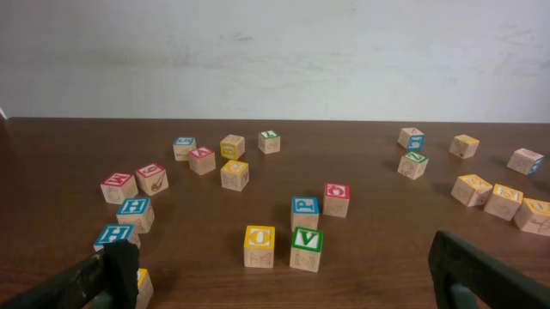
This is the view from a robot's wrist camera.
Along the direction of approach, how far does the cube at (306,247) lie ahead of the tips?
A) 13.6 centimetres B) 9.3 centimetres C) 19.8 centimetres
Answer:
A) 13.6 centimetres
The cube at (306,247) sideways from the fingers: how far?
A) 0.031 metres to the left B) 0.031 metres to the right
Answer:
B) 0.031 metres to the right
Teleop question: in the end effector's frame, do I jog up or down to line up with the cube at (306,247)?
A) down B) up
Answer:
A) down
